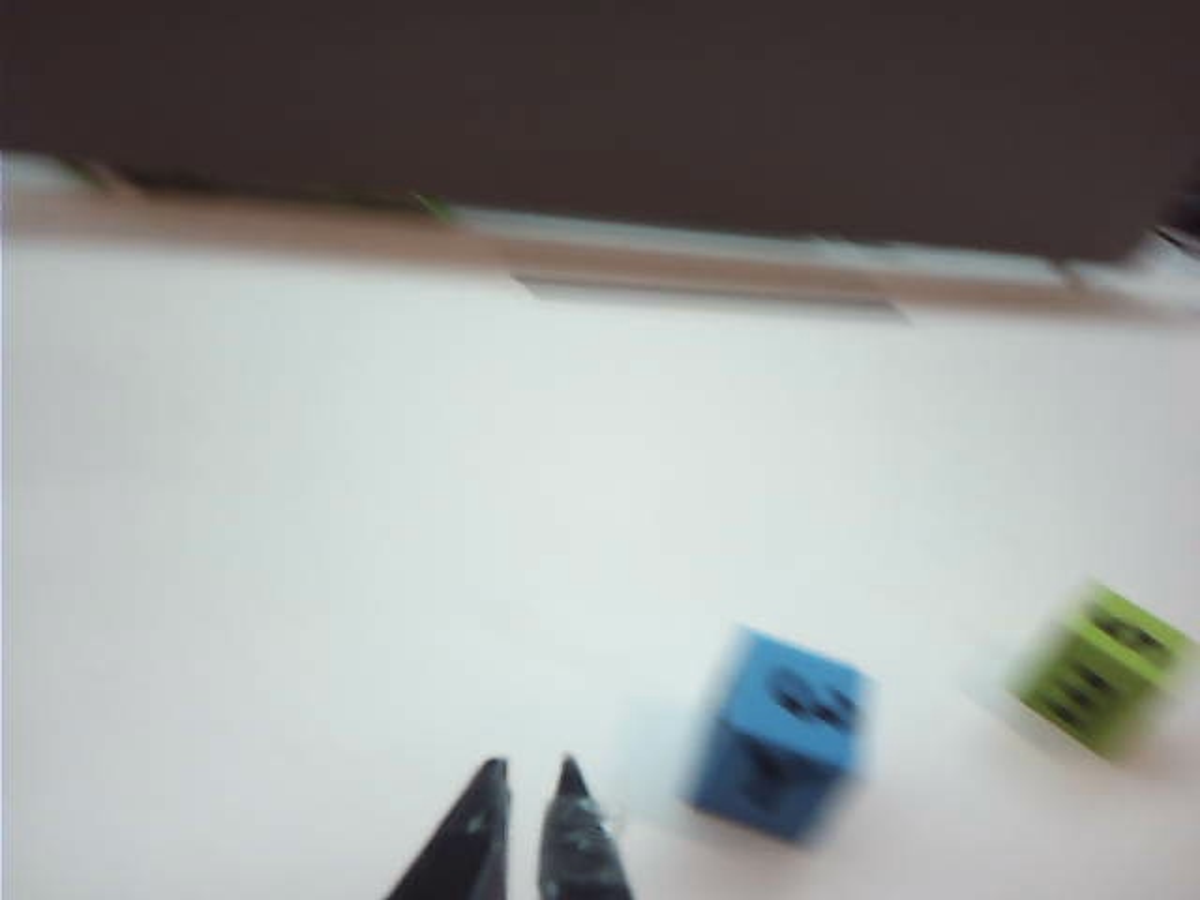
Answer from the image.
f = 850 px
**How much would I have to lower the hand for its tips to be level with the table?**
20.4 cm

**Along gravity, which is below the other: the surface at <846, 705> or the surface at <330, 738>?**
the surface at <330, 738>

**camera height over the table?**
28.7 cm

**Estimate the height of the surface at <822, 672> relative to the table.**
5.5 cm

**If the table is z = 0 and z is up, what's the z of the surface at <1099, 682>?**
3.4 cm

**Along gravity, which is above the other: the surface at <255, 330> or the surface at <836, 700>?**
the surface at <836, 700>

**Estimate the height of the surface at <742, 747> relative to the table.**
4.4 cm

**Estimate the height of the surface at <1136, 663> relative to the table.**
5.1 cm

